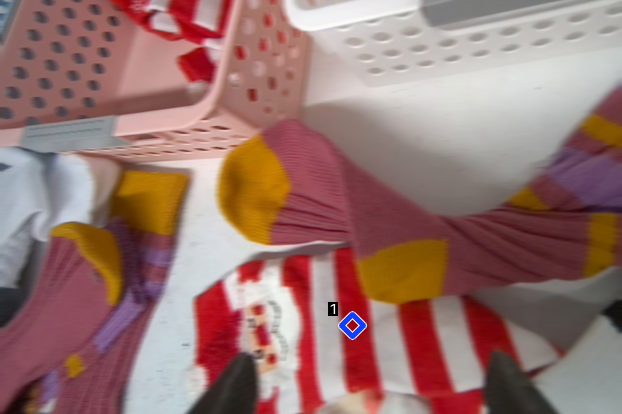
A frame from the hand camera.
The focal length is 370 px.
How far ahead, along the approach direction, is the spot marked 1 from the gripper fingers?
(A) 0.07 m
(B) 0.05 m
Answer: A
